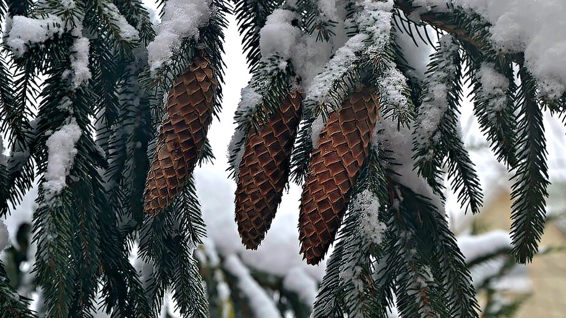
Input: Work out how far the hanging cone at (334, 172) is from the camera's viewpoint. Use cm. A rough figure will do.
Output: 51 cm.
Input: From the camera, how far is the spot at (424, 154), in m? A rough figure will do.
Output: It's roughly 0.55 m from the lens.
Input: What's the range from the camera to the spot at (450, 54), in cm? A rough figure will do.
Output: 59 cm, roughly.
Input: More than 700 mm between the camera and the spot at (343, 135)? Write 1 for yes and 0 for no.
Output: 0
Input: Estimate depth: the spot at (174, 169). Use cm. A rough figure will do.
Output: That's 54 cm.
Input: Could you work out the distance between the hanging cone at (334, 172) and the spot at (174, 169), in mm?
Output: About 118 mm.
